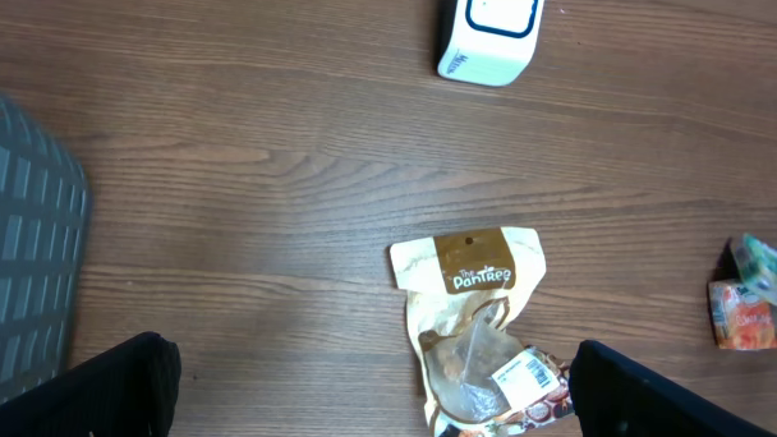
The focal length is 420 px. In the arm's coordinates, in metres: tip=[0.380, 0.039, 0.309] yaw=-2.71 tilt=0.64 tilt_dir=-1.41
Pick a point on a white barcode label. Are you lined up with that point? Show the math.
White barcode label: pixel (525, 378)
Spot straight below the gripper: (303, 298)
Gap right in the picture ≈ 0.195 m
Gap up in the picture ≈ -0.069 m
Picture right, in the arm's axes = (cos(yaw), sin(yaw)) = (cos(-2.71), sin(-2.71)) = (-0.908, -0.418)
Picture up, in the arm's axes = (-sin(yaw), cos(yaw)) = (0.418, -0.908)
Move = gap right × picture right + gap up × picture up = 0.195 × (-0.908, -0.418) + (-0.069) × (0.418, -0.908) = (-0.206, -0.019) m
Target = tip + move = (0.380, 0.039) + (-0.206, -0.019) = (0.174, 0.020) m
Length of the move = √((-0.206)² + (-0.019)²) = 0.207 m
Lined up (within 0.02 m)? 0.207 ≥ 0.02, so no
